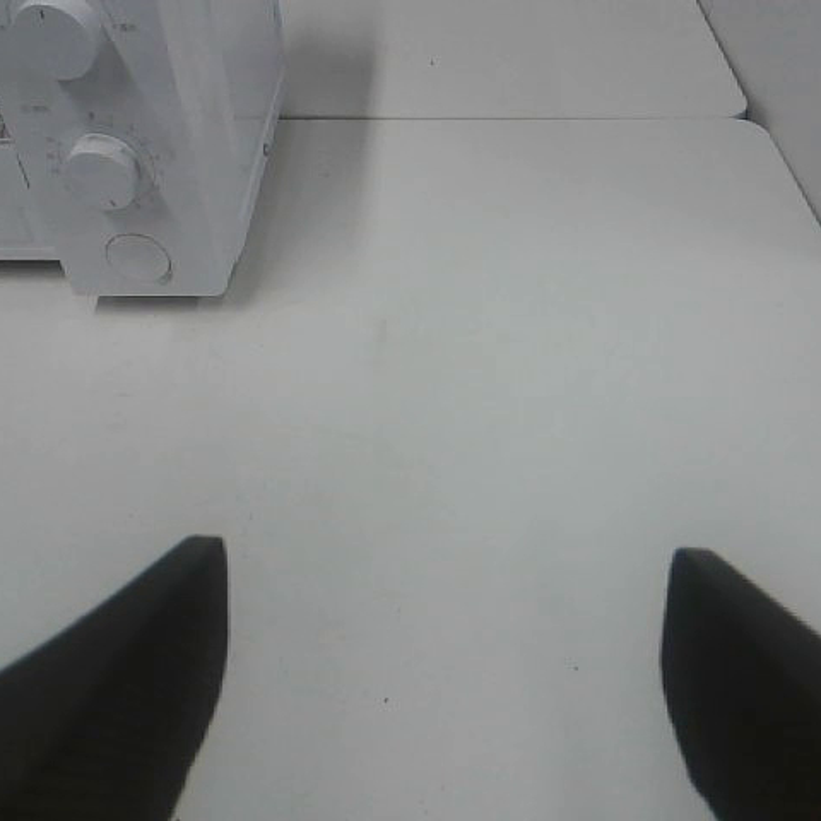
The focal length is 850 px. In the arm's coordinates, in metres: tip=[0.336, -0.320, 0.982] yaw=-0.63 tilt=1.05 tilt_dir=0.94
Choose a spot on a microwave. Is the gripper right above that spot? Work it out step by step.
Microwave: pixel (200, 156)
Spot straight below the gripper: below the image
Error right in the image ≈ -0.130 m
Error up in the image ≈ 0.342 m
Image right, in the arm's axes = (cos(yaw), sin(yaw)) = (cos(-0.63), sin(-0.63)) = (0.808, -0.589)
Image up, in the arm's axes = (-sin(yaw), cos(yaw)) = (0.589, 0.808)
Move = error right × image right + error up × image up = -0.130 × (0.808, -0.589) + 0.342 × (0.589, 0.808) = (0.096, 0.353) m
New position = tip + move = (0.336, -0.320) + (0.096, 0.353) = (0.432, 0.033) m
Length of the move = √(0.096² + 0.353²) = 0.366 m
Lined up (within 0.02 m)? 0.366 ≥ 0.02, so no
